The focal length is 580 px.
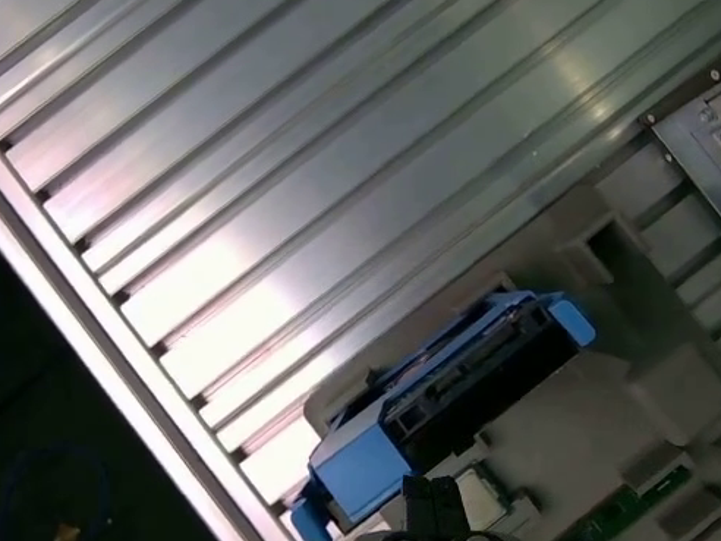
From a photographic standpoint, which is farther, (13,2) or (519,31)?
(13,2)

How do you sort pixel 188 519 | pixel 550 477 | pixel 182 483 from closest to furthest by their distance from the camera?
pixel 550 477, pixel 182 483, pixel 188 519

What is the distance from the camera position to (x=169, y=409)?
1.177 ft

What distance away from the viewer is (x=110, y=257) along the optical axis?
36.4 centimetres

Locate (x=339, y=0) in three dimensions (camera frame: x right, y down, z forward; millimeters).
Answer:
(-13, -166, 356)

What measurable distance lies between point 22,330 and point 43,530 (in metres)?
0.405

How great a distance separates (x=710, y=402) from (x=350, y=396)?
188mm

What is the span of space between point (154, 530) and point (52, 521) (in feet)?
0.687

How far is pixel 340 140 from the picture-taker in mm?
355

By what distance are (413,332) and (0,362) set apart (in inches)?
46.58

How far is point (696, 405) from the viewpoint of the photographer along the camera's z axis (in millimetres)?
194

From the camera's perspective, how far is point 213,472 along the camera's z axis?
0.361m

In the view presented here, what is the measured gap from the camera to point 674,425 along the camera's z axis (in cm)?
19.5

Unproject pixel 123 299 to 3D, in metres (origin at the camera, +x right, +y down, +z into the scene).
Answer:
(-0.144, 0.018, 0.365)

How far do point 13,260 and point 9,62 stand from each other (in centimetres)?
12.3

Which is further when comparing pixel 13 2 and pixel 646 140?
pixel 13 2

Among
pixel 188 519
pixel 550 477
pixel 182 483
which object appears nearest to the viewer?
pixel 550 477

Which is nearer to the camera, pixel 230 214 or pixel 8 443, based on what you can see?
pixel 230 214

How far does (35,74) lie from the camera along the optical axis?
37.0cm

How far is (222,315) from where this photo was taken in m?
0.358

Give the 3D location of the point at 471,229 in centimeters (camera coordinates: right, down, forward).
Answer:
(6.7, -2.5, 34.7)

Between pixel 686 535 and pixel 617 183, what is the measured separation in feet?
0.666

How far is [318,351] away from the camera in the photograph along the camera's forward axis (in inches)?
13.90
